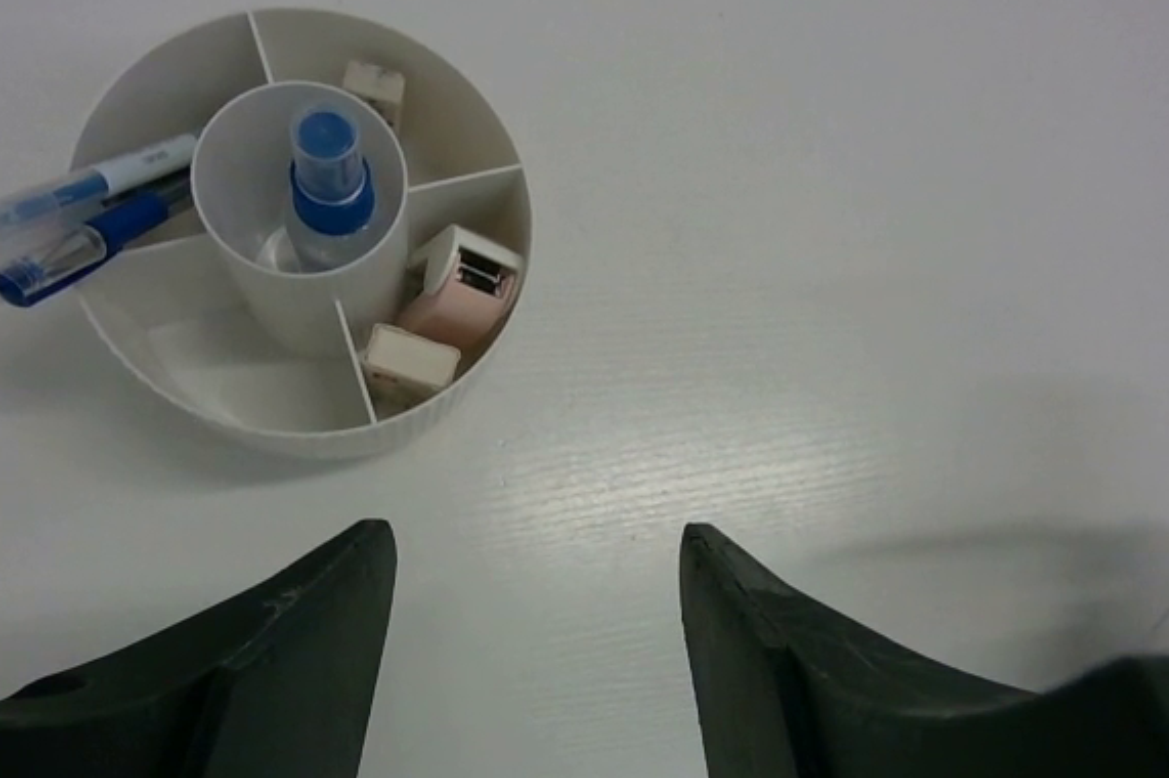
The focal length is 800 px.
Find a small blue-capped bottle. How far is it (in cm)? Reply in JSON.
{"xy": [334, 197], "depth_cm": 21.9}
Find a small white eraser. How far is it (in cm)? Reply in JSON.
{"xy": [369, 80], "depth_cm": 28.2}
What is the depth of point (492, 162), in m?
0.285
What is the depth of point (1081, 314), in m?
0.424
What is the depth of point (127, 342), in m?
0.272
